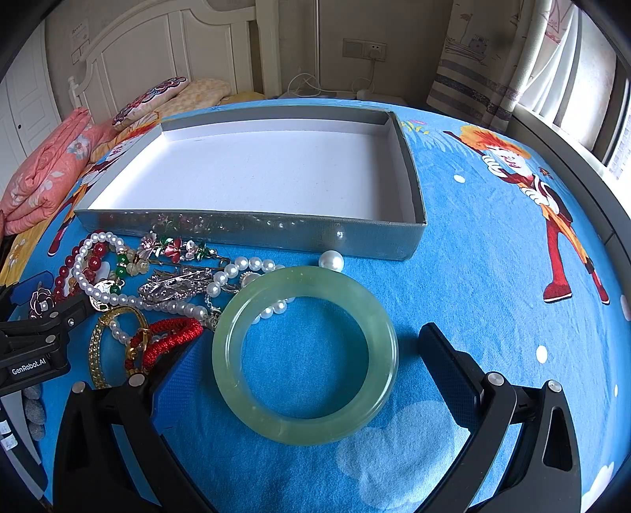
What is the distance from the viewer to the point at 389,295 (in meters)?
0.126

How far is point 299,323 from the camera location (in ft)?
0.386

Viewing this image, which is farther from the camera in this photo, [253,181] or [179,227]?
[253,181]

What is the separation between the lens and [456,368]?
0.073m

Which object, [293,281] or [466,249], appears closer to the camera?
[293,281]

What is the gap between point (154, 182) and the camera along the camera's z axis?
19.4cm

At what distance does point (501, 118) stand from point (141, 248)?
68.3 centimetres

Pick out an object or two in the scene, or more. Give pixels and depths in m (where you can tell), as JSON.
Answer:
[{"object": "pale green jade bangle", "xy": [304, 418]}, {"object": "flower brooch", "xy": [170, 246], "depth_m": 0.136}, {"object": "silver brooch", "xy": [174, 285], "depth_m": 0.117}, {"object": "loose pearl", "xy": [330, 260], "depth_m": 0.127}, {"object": "red cord bracelet", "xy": [171, 339]}, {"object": "box wall", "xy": [252, 232], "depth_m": 0.130}]

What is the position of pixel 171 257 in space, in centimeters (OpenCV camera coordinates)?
(-9.5, -0.2, 13.9)

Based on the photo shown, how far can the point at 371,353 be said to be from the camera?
0.307 feet

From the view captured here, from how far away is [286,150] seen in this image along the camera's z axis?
0.212 meters

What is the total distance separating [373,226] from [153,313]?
0.433 feet

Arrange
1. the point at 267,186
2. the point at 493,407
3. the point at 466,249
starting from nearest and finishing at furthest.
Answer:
1. the point at 493,407
2. the point at 466,249
3. the point at 267,186

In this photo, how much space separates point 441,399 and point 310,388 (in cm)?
6.3

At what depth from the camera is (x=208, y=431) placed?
0.275ft

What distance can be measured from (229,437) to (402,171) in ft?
0.649

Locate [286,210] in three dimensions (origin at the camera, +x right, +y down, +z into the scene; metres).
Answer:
(-0.020, -0.034, 0.161)

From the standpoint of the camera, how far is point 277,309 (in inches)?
4.62
